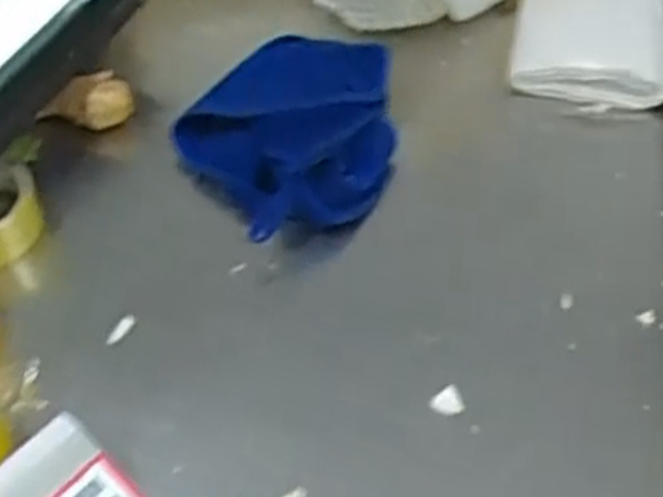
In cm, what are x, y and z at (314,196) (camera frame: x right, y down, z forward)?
(-1.3, -3.9, 75.1)

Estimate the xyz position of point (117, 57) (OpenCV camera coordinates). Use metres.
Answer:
(-0.186, -0.166, 0.863)

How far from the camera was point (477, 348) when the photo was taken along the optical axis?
0.70 m

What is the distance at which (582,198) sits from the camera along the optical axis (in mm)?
777

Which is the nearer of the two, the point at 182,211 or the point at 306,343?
the point at 306,343

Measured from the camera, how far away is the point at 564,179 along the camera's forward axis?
787 millimetres

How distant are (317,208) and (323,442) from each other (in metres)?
0.19

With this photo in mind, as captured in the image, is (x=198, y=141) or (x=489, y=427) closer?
(x=489, y=427)

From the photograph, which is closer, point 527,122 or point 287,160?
point 287,160

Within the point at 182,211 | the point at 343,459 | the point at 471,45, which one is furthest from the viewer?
the point at 471,45

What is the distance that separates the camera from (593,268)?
735mm

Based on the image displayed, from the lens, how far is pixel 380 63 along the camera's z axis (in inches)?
32.96

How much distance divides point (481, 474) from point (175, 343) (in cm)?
23.4

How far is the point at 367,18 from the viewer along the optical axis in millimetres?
874

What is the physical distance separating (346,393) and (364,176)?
17.7 cm

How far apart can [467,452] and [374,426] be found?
0.210ft

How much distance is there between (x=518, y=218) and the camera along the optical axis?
0.76m

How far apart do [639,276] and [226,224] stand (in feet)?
1.04

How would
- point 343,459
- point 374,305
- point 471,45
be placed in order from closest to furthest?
1. point 343,459
2. point 374,305
3. point 471,45

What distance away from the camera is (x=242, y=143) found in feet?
2.59

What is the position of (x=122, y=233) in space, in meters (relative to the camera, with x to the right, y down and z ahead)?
(-0.163, -0.012, 0.777)

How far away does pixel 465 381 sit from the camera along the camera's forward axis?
2.243 feet

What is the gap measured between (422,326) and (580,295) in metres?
0.12
